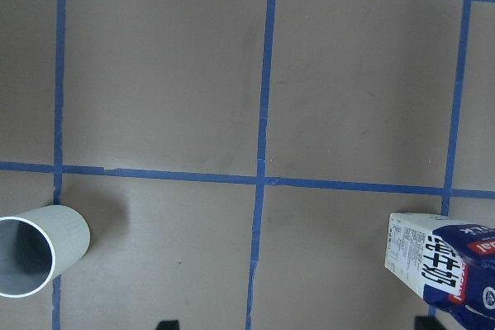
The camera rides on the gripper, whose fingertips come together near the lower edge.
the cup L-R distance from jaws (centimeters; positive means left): +23
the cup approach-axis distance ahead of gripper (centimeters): 23
